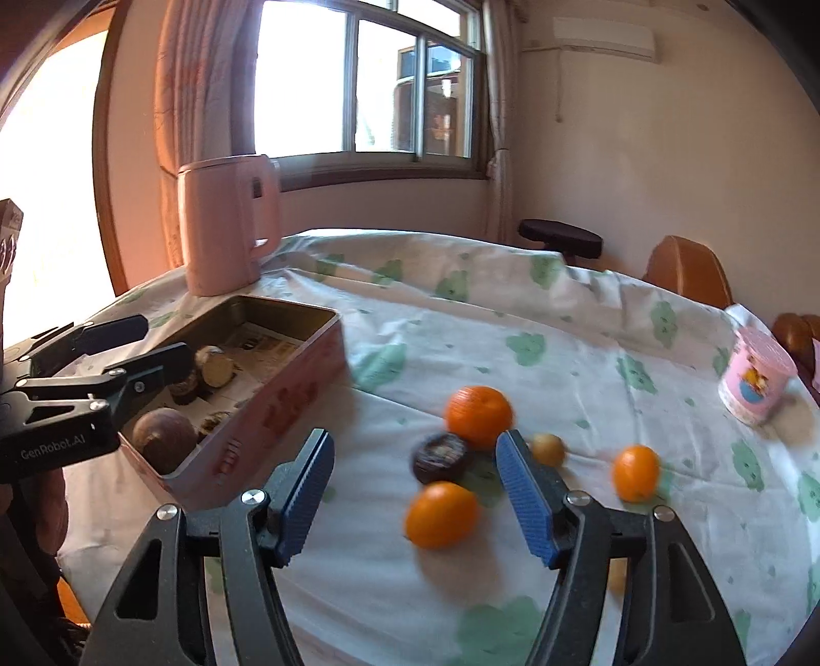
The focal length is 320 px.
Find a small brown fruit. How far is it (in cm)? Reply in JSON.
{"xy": [547, 448], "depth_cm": 18.2}
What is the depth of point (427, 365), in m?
0.281
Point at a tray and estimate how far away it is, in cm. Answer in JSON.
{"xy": [286, 406], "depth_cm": 20.8}
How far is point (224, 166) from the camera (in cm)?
33.3
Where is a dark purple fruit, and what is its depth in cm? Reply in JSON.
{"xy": [441, 458], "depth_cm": 17.4}
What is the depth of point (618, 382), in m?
0.259
